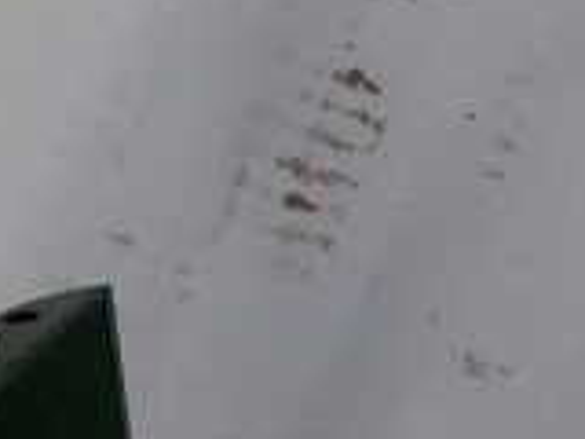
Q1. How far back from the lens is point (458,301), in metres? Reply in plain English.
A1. The z-distance from the camera to point (458,301) is 0.259 metres.

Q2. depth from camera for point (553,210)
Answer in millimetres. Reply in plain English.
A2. The distance from the camera to point (553,210) is 258 millimetres.

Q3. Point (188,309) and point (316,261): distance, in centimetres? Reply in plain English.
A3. The estimated distance from point (316,261) to point (188,309) is 4.6 centimetres.

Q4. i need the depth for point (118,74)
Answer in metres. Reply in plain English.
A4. From where the picture was taken, point (118,74) is about 0.283 metres away.

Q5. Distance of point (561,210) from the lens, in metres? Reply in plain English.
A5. Point (561,210) appears at a camera distance of 0.257 metres.

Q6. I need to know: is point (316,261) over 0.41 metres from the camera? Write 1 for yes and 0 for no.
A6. 0

